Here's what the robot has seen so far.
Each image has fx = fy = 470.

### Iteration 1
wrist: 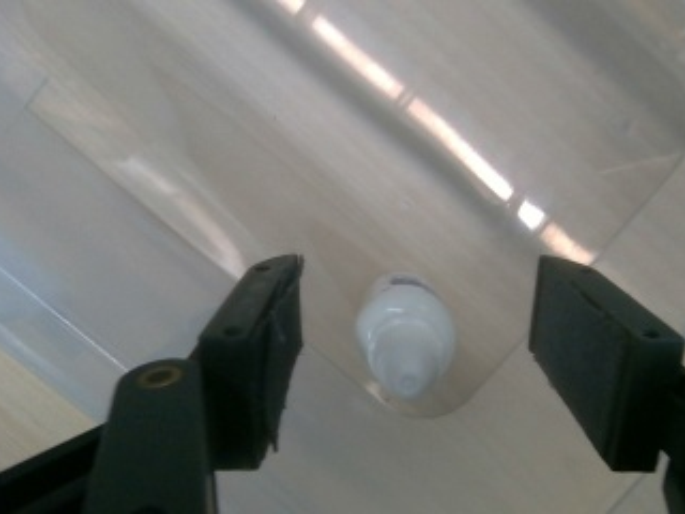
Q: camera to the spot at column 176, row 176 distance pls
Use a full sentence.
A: Relative to the camera, the spot at column 176, row 176 sits at a depth of 190 mm.
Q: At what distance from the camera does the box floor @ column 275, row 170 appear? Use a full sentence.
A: The distance between the camera and the box floor @ column 275, row 170 comes out to 187 mm.
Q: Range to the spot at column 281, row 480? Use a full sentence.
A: The photo places the spot at column 281, row 480 at a depth of 200 mm.
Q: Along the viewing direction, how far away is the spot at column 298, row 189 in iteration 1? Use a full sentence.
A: The spot at column 298, row 189 in iteration 1 is at a depth of 187 mm.
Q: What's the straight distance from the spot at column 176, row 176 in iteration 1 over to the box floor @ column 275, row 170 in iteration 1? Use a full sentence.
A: The distance from the spot at column 176, row 176 in iteration 1 to the box floor @ column 275, row 170 in iteration 1 is 40 mm.

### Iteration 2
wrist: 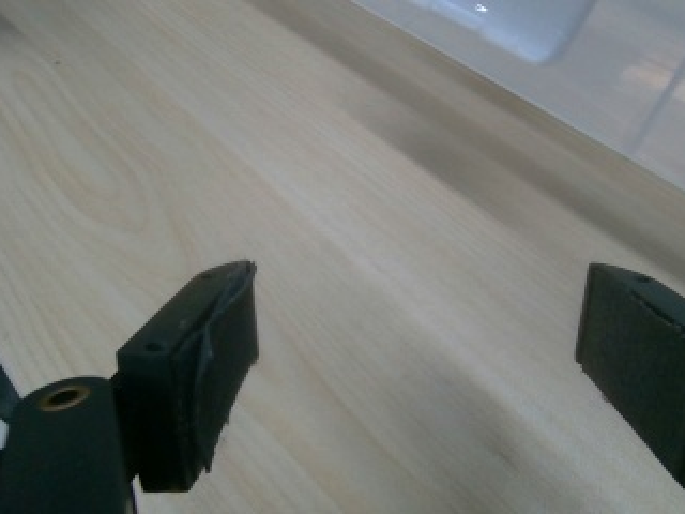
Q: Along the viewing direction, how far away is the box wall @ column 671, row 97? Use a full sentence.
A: Looking through the camera, the box wall @ column 671, row 97 is about 187 mm away.
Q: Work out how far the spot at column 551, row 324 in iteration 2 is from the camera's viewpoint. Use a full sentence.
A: The spot at column 551, row 324 in iteration 2 sits 147 mm from the camera.
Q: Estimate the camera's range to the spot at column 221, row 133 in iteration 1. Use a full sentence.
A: From the lens, the spot at column 221, row 133 in iteration 1 is about 187 mm away.
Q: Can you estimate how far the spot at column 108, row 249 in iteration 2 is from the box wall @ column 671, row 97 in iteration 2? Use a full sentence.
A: Going straight from the box wall @ column 671, row 97 in iteration 2 to the spot at column 108, row 249 in iteration 2 covers 236 mm.
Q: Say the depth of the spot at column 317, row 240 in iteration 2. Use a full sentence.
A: Looking through the camera, the spot at column 317, row 240 in iteration 2 is about 171 mm away.
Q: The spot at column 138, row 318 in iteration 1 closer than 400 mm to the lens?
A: yes
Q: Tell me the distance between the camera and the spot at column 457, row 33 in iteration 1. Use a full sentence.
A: In camera coordinates, the spot at column 457, row 33 in iteration 1 has a depth of 176 mm.
